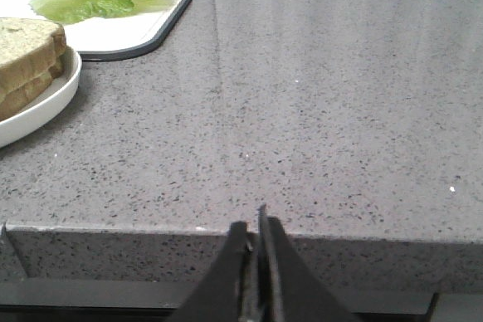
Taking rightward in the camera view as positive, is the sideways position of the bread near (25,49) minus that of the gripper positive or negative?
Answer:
negative
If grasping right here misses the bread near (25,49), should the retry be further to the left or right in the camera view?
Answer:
left
